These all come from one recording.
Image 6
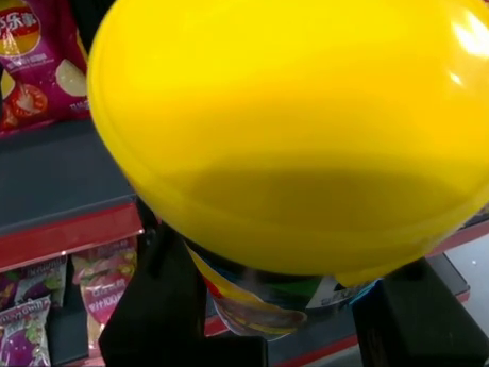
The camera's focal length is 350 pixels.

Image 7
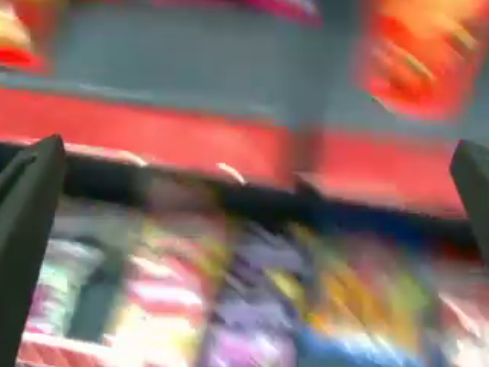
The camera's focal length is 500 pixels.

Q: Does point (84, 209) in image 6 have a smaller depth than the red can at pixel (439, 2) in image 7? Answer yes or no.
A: No
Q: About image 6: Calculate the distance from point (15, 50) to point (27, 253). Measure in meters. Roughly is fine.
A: 0.25 meters
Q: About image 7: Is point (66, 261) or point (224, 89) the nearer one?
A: Point (224, 89)
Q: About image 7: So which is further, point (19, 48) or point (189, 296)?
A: Point (189, 296)
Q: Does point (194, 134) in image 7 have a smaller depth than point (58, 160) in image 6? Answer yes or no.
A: Yes
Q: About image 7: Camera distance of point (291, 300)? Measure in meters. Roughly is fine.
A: 0.69 meters
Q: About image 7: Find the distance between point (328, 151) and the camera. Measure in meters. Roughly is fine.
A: 0.33 meters
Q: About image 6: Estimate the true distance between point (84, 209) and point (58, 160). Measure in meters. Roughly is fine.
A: 0.11 meters
